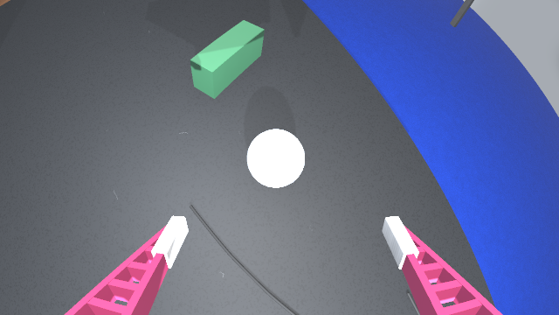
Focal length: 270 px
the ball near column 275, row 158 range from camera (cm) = 23.1
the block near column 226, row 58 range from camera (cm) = 28.4
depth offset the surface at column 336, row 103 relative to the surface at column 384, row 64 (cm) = -148.7
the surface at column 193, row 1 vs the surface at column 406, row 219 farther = surface at column 193, row 1
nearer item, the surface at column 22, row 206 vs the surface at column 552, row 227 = surface at column 22, row 206
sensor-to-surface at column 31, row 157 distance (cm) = 23.9
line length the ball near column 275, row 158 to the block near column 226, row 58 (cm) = 13.8
